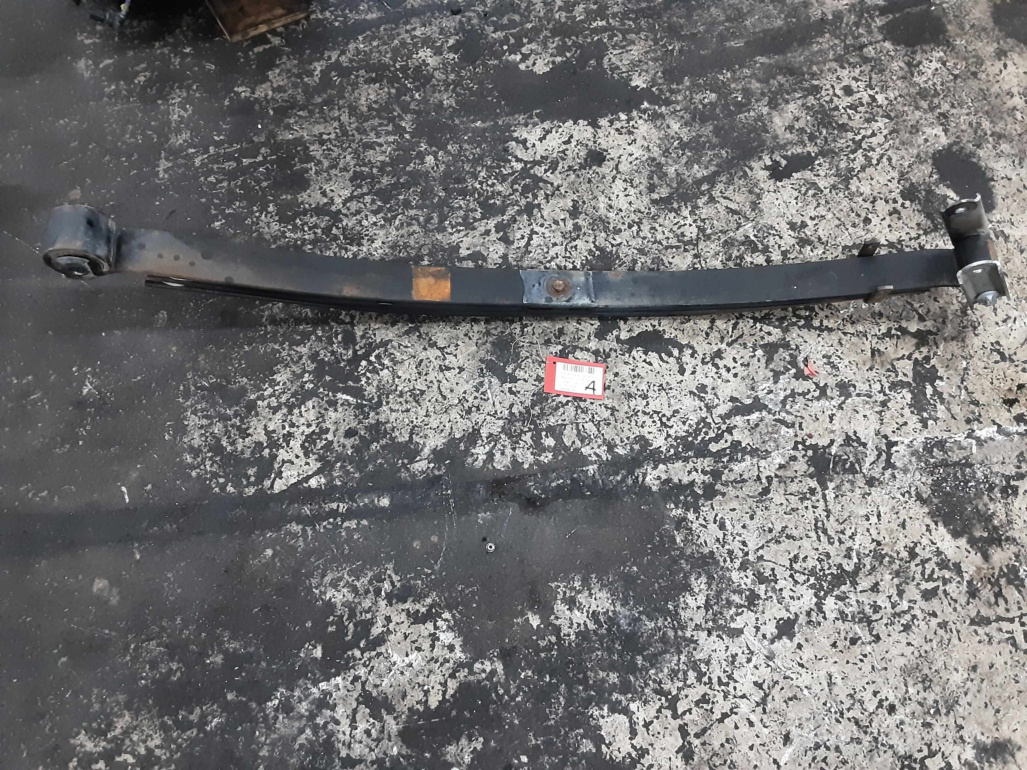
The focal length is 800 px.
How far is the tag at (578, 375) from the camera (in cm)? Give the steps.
Edge pixels: (544, 372), (604, 381)
True size ~ 8.7 cm
Apparent size = sqrt((604 - 544)**2 + (381 - 372)**2) = 61 px
Depth = focal length * true size / apparent size = 800 * 8.7 / 61 = 114.1 cm
